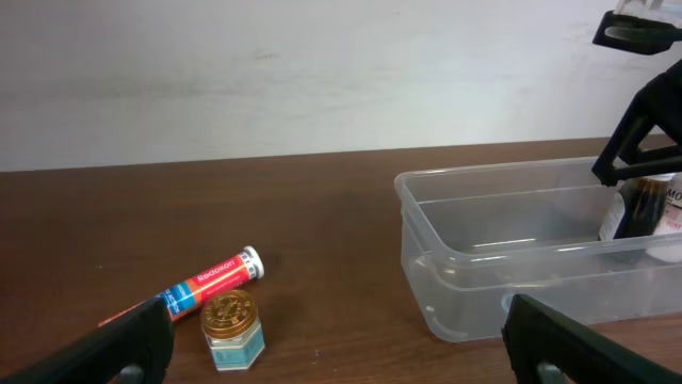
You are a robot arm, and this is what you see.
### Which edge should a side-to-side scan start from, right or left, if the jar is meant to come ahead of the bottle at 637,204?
left

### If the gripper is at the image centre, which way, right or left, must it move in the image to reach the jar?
left

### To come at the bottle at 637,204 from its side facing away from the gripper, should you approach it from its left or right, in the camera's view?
right

